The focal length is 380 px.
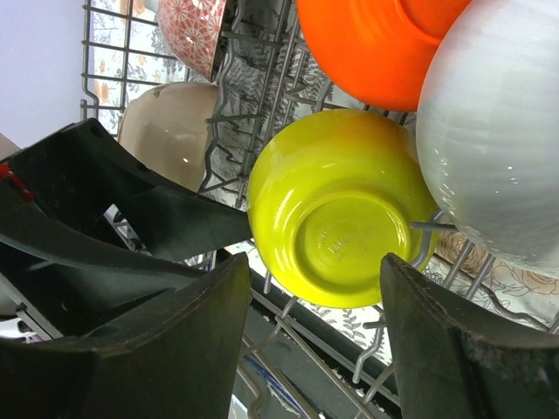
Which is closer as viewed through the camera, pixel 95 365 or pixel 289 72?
pixel 95 365

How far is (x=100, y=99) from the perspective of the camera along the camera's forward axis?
615 mm

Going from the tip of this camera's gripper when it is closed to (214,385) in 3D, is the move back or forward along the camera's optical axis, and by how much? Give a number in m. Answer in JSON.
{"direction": "back", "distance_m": 0.046}

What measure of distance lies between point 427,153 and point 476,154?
0.079 feet

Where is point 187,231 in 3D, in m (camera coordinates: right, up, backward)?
(-0.056, -0.014, -0.240)

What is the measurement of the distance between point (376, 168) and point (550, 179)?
0.08 m

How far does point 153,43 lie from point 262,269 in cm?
30.6

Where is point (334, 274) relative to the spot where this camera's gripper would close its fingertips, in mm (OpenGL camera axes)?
(13, -12, -35)

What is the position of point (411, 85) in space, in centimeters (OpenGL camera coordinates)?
(5.6, 5.3, -15.6)

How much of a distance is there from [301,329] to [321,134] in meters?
0.21

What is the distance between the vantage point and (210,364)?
0.10 metres

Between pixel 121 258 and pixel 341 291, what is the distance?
0.336 ft

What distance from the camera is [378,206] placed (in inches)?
6.52

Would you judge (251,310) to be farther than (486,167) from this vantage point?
Yes

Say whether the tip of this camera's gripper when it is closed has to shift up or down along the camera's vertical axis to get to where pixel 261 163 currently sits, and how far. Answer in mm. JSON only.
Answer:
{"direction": "up", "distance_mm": 44}

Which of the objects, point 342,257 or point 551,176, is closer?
point 551,176

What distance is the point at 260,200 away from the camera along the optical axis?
188mm

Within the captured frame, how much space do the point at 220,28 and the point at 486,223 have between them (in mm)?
197

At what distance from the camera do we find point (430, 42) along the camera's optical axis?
134 mm

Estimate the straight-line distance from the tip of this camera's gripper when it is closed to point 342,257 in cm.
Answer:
3.5

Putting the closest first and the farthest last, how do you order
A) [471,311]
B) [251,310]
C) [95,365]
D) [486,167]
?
[95,365] < [471,311] < [486,167] < [251,310]

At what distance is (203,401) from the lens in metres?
0.09

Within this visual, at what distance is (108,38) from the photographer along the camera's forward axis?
0.56 m

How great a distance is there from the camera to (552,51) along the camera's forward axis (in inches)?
3.49

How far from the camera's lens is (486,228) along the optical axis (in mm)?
119

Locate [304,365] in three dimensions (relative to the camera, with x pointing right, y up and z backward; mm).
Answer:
(23, -138, -332)

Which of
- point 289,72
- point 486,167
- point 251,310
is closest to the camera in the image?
point 486,167
